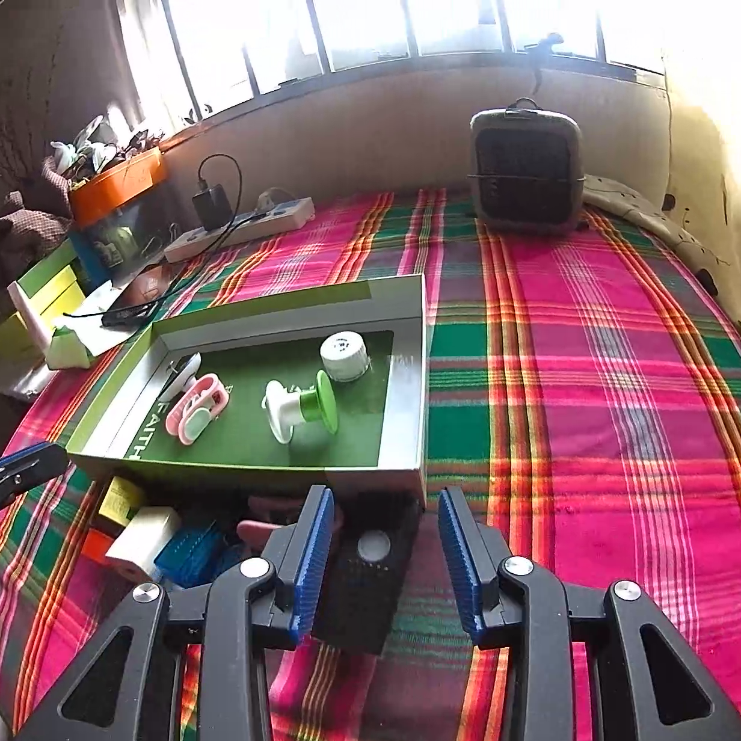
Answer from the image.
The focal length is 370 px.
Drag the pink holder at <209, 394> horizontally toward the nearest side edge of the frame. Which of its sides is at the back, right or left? right
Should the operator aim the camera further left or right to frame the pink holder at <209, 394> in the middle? left
